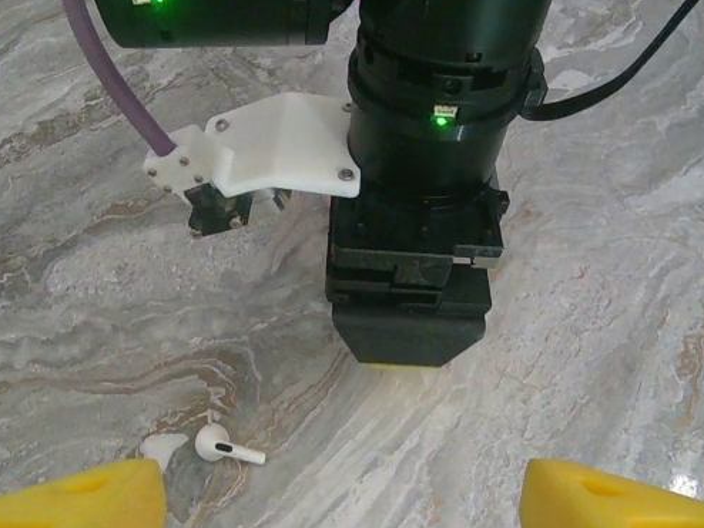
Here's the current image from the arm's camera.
distance from camera to the table at x=670, y=295 (centimeters)	30.6
straight-line distance the earbuds at x=221, y=447 to the table at x=670, y=295 (centimeters)	24.7
the earbuds at x=221, y=447 observed depth (centimeters)	24.1
lens-to-point x=268, y=118 distance (centimeters)	21.6
depth of point x=478, y=434 (centimeters)	26.1
